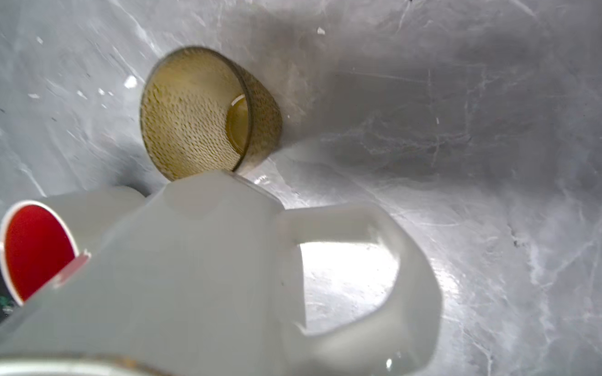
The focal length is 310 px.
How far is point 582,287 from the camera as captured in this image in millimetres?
192

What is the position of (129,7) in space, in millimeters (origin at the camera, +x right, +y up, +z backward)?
(-149, 147, -261)

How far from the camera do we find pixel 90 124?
0.29 m

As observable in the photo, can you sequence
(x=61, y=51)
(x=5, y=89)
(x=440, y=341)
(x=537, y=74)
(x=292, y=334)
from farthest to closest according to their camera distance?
(x=5, y=89)
(x=61, y=51)
(x=440, y=341)
(x=537, y=74)
(x=292, y=334)

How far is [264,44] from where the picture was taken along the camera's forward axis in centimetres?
23.0

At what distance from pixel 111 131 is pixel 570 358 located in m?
0.39

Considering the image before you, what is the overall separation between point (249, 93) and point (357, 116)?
90 mm

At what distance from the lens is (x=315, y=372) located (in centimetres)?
6.4

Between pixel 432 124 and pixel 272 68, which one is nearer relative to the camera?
pixel 432 124

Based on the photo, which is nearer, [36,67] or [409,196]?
[409,196]

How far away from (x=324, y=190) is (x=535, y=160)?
5.23 inches

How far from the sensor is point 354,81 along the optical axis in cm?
21.4

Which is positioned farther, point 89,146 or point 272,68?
point 89,146

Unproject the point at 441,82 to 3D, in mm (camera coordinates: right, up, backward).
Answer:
(91, 64, -199)

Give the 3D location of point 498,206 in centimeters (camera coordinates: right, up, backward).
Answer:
(12.6, -1.1, -19.9)

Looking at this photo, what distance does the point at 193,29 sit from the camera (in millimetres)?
246

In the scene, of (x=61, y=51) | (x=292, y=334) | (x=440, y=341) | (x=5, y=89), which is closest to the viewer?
(x=292, y=334)

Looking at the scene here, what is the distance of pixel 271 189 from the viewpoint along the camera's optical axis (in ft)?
0.80

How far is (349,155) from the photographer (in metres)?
0.22

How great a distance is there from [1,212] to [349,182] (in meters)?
0.40

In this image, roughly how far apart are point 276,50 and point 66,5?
21.9 cm

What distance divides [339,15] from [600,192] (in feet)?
0.62

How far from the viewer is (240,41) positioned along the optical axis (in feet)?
0.77
